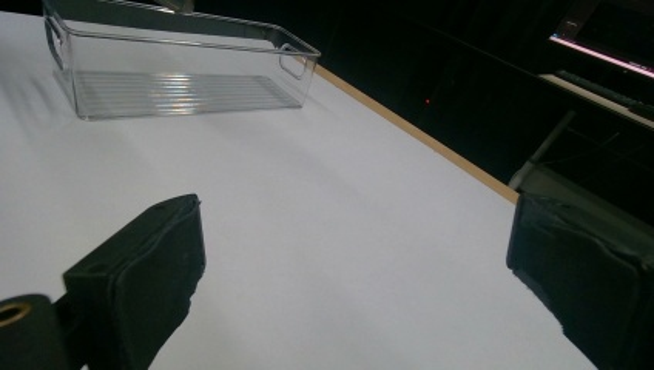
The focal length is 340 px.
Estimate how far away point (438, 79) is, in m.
1.524
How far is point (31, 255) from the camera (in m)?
0.179
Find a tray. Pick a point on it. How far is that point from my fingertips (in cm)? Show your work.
Where the fingertips would meet: pixel (352, 204), depth ≈ 11.2 cm
Tray: pixel (150, 60), depth ≈ 29.6 cm
Ahead = object depth - fingertip depth = 29.6 - 11.2 = 18.4 cm
Right of the fingertips ≈ -16.5 cm
Down from the fingertips ≈ -11.7 cm
Distance = √(ahead² + right² + down²) = √(18.4² + (-16.5)² + (-11.7)²) = 27.3 cm
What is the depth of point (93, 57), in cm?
26.3
